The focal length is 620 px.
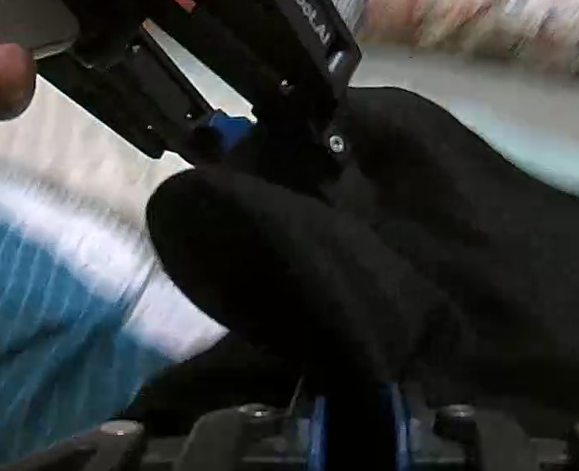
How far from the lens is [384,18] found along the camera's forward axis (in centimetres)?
78.0

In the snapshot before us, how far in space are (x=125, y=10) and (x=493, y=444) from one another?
15.0 cm

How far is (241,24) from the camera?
15.2 cm

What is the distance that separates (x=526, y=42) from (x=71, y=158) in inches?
21.57

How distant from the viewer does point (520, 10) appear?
27.68 inches

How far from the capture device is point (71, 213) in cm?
39.5

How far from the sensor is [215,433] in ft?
0.29

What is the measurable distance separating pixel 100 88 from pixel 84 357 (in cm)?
12.9

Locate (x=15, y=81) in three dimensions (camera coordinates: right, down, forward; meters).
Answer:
(-0.070, -0.038, 0.145)

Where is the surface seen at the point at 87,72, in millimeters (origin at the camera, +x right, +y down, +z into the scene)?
(-67, -53, 194)

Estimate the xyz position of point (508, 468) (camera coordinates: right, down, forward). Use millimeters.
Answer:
(28, 30, 74)

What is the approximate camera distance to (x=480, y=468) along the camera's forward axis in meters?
0.08

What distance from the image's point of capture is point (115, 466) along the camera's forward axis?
78mm

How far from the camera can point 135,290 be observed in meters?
0.32

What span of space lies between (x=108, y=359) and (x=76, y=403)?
1.16 inches

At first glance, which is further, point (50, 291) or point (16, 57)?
point (50, 291)

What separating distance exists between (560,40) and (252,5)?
0.67m

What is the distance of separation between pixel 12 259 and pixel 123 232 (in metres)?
0.07

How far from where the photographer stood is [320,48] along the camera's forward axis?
0.504 ft
